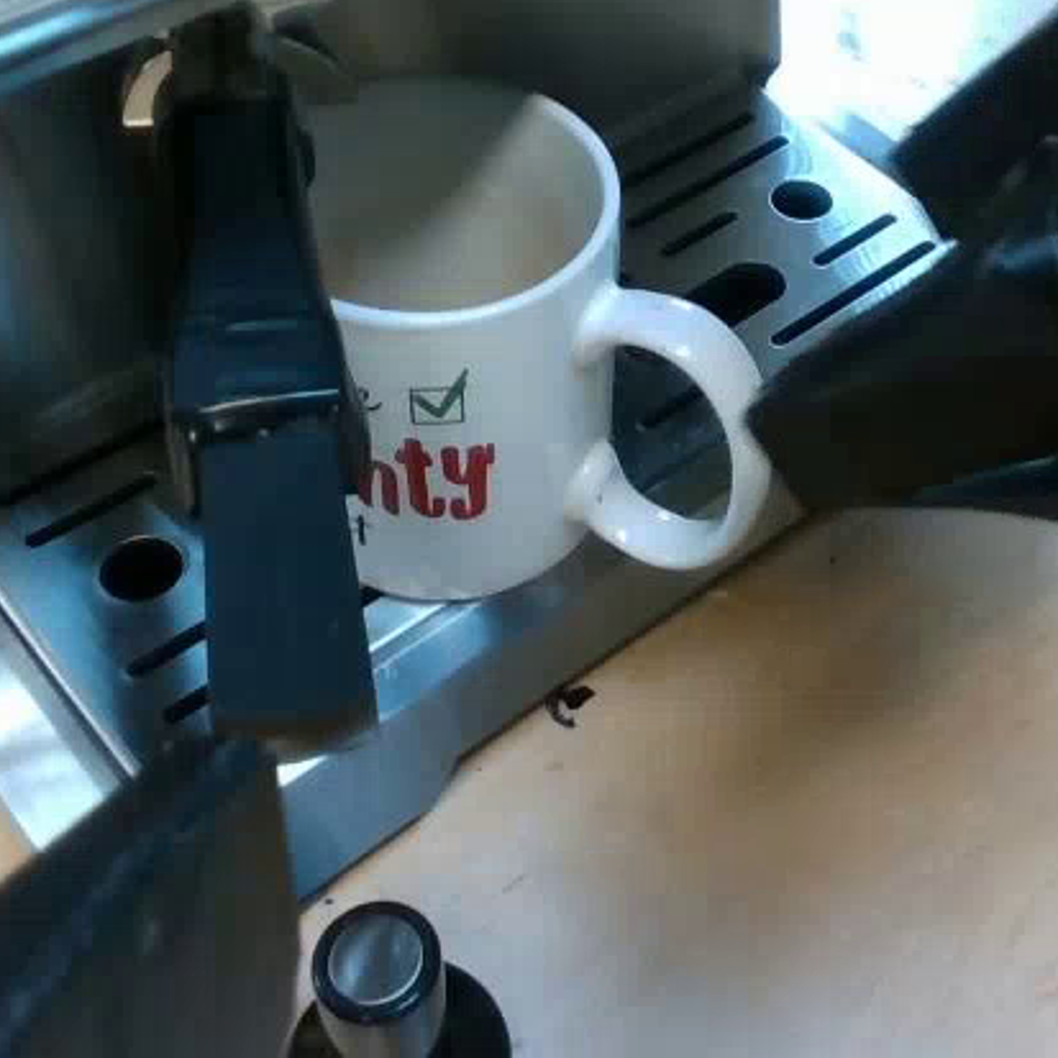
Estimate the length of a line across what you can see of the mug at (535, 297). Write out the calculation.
Physical size ≈ 11.0 cm
Endpoints: (510, 94), (568, 554)
Size in the image = √((568 - 510)² + (554 - 94)²) = 464 px
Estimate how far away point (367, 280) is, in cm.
35.9
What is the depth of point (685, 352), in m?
0.31
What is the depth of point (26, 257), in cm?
35.6
